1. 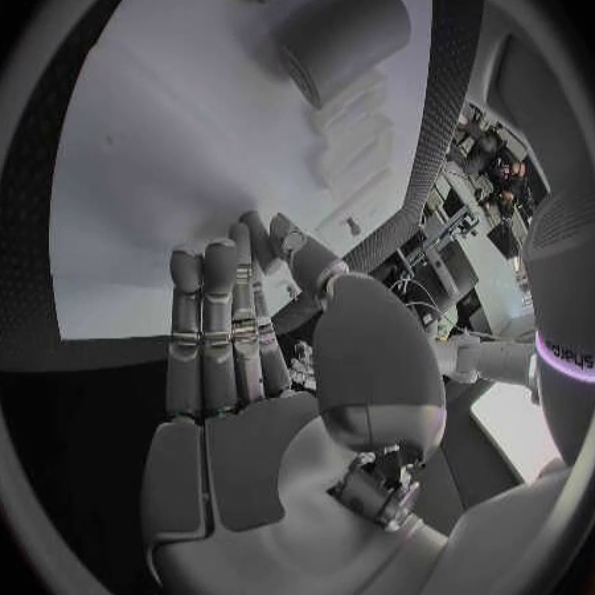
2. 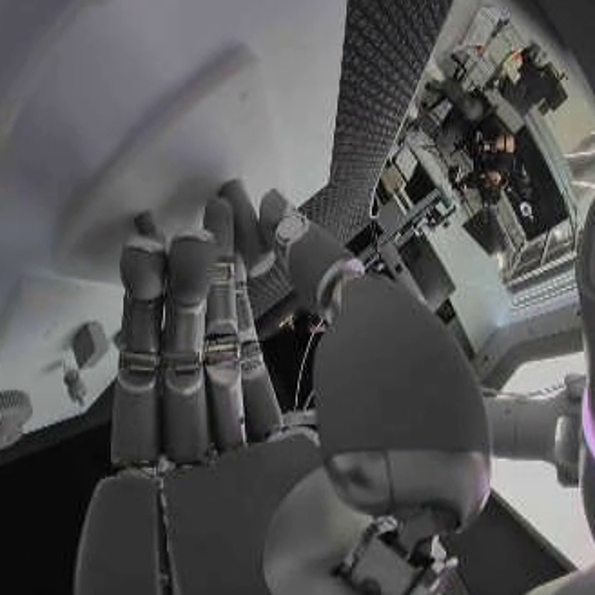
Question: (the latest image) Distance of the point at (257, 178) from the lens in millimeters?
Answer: Close to 147 mm.

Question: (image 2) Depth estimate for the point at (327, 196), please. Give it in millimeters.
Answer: The depth is 275 mm.

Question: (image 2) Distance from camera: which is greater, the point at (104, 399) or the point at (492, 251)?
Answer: The point at (492, 251) is further.

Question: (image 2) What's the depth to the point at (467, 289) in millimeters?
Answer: I'd say 2982 mm.

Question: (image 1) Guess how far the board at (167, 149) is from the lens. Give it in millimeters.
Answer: The depth is 62 mm.

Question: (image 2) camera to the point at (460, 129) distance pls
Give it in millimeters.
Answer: Looks like 1808 mm.

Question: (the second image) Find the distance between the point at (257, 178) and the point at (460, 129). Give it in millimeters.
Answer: That's roughly 2586 mm.

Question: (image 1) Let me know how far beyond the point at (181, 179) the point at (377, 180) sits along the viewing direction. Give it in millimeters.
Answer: Just about 106 mm.

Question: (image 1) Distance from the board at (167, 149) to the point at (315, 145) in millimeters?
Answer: 100 mm

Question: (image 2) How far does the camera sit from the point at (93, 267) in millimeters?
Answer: I'd say 97 mm.

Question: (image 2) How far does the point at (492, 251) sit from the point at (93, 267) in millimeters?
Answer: About 3465 mm.

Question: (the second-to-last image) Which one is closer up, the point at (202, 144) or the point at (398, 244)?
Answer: The point at (202, 144) is closer to the camera.

